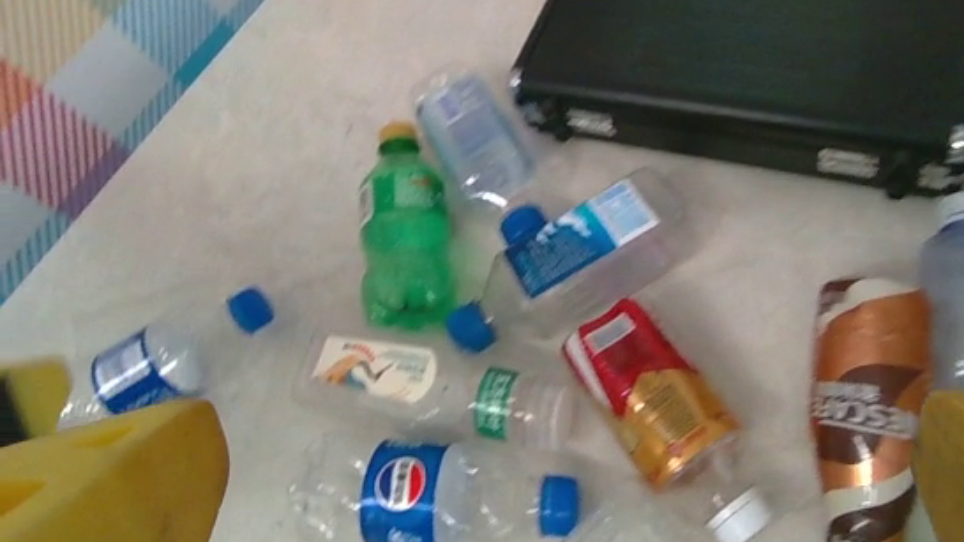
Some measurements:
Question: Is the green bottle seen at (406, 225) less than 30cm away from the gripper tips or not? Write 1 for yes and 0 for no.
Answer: 0

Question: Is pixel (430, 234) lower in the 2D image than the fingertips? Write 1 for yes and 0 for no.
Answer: 0

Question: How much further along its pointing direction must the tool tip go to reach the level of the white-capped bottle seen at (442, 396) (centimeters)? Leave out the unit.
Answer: 22.4

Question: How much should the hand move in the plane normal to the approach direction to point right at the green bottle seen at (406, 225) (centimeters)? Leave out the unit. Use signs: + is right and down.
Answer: [-10.2, 16.0]

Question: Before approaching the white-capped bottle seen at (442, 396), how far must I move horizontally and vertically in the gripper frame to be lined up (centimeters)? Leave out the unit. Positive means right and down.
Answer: [-6.7, 21.0]

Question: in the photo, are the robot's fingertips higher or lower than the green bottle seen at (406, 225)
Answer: lower

